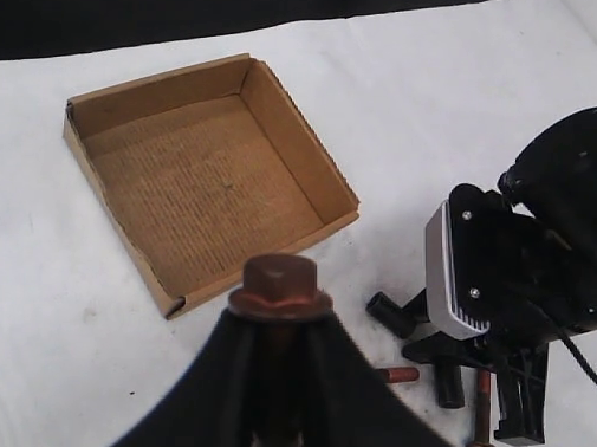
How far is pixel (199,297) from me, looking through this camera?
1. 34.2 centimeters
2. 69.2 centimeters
1. 34.2 centimeters
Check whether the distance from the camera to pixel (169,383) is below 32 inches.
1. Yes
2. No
1. Yes
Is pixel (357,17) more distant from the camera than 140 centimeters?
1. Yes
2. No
2. No
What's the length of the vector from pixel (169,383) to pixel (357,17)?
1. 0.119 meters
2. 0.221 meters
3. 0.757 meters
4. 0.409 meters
4. 0.409 meters
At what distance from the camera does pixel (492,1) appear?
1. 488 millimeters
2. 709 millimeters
2. 709 millimeters
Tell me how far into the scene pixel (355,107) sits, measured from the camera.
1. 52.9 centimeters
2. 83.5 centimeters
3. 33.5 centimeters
1. 52.9 centimeters
